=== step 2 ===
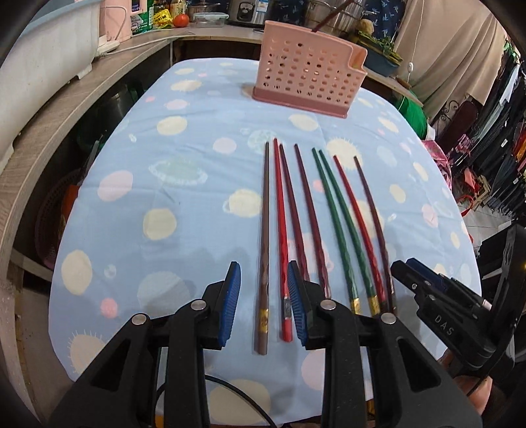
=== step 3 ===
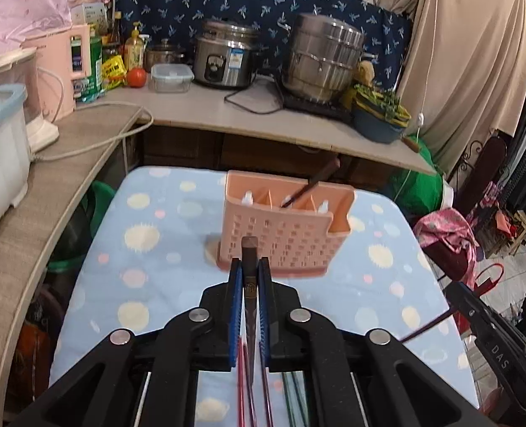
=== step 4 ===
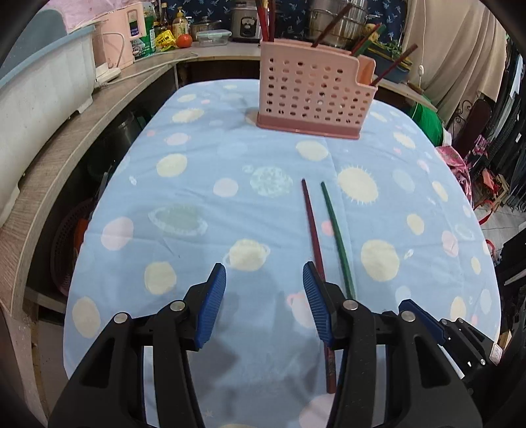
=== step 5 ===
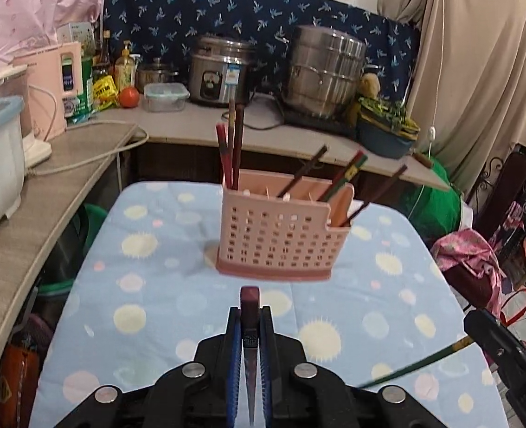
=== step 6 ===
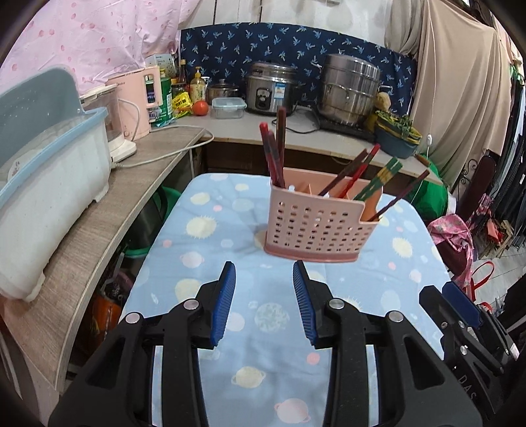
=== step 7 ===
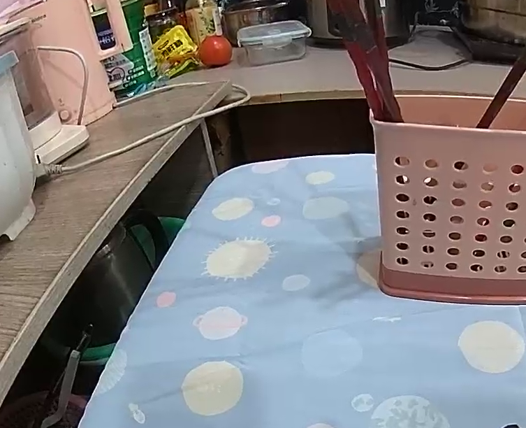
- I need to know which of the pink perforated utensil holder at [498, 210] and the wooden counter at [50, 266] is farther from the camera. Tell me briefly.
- The wooden counter is more distant.
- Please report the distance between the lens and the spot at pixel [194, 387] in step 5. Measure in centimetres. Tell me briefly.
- I'd estimate 6.7 cm.
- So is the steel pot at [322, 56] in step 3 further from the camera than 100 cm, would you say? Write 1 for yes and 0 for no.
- 0
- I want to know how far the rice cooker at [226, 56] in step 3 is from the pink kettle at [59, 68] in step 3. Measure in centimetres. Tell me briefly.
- I get 57.1 cm.
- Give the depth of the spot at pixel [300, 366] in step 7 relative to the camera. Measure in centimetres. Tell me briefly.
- Estimated at 28.8 cm.
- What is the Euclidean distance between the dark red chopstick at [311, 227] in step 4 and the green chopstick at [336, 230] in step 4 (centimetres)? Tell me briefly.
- approx 2.8 cm
